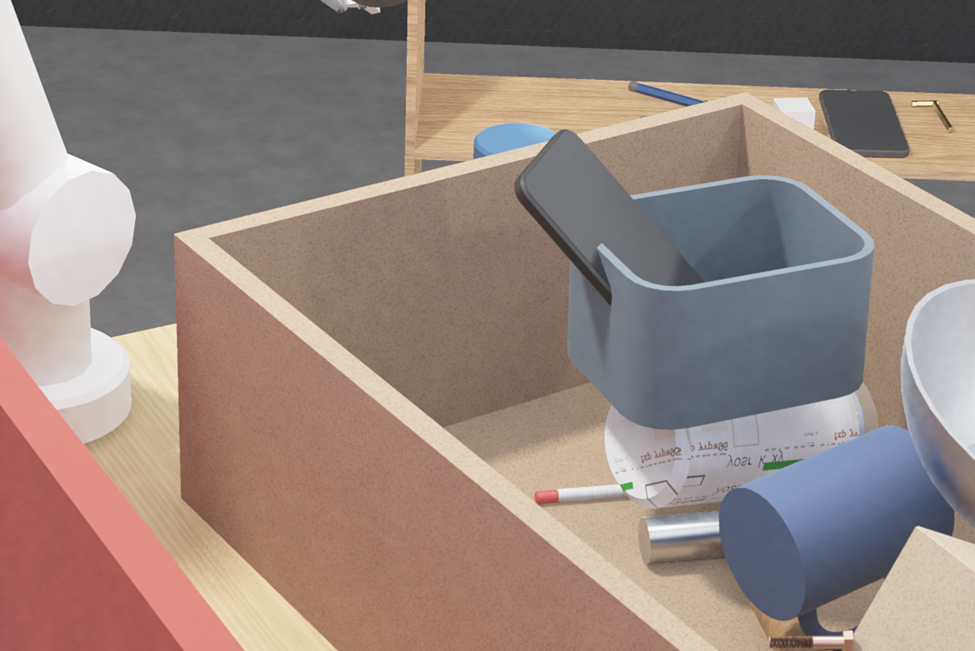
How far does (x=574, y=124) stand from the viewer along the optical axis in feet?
8.492

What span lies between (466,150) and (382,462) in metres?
1.249

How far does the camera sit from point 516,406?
1622 millimetres

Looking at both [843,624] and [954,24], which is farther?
[954,24]

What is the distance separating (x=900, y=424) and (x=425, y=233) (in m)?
0.307

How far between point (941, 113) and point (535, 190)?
1308 millimetres

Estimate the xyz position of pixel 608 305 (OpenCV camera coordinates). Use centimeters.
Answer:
(6.5, -1.1, 140.8)

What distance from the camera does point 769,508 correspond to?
130.8 centimetres

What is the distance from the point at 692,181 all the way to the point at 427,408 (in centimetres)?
21.9

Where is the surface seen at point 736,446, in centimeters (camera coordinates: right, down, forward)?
(13.8, 6.7, 145.5)

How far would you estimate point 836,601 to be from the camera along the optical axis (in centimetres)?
144.5

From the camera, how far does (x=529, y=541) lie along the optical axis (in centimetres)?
119.6

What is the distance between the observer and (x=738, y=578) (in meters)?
1.357

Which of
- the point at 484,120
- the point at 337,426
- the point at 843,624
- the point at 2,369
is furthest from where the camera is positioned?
the point at 484,120

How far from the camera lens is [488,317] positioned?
1581mm

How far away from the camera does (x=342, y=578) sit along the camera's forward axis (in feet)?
4.491

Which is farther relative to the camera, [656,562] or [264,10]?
[264,10]
